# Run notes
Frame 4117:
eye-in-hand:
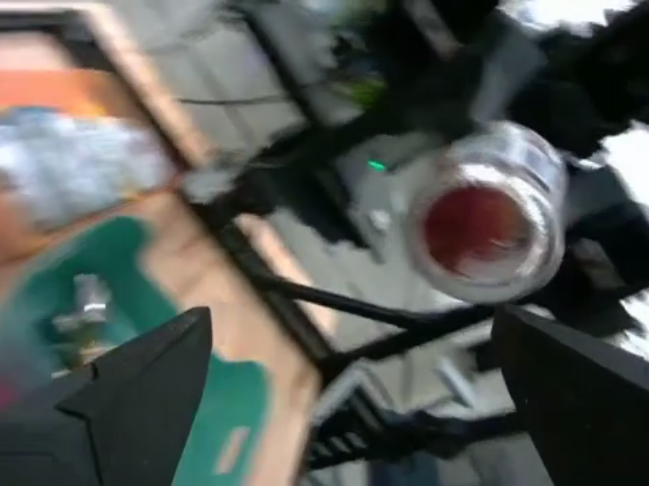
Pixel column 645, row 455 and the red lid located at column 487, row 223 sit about 64 mm from each other.
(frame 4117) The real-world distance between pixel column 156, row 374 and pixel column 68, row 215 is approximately 447 mm.
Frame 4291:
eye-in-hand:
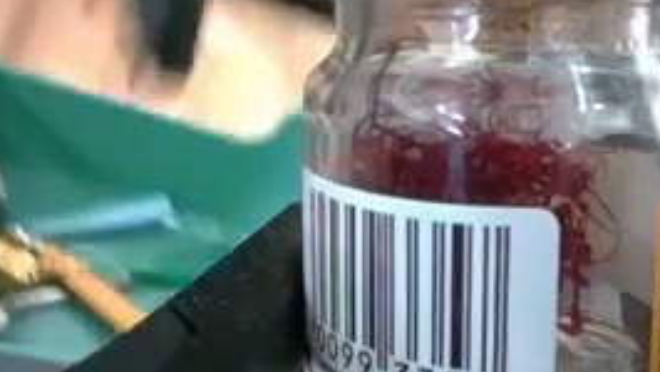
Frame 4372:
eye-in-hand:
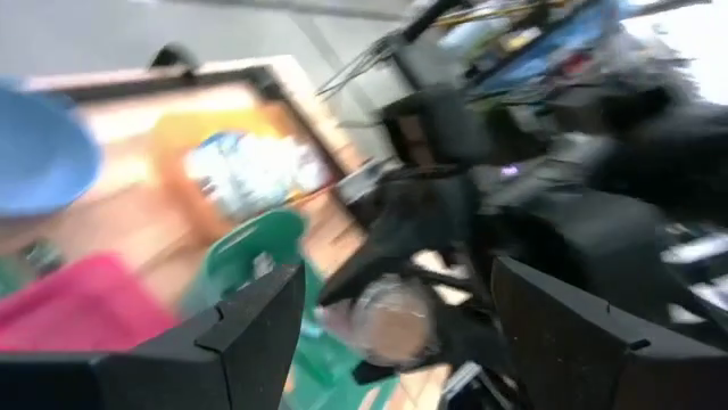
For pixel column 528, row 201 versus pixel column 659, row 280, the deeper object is pixel column 528, row 201.
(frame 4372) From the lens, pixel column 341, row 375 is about 545 mm away.
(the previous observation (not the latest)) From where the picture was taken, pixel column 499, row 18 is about 65 mm away.
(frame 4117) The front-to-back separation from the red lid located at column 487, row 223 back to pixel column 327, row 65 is 1177 mm.
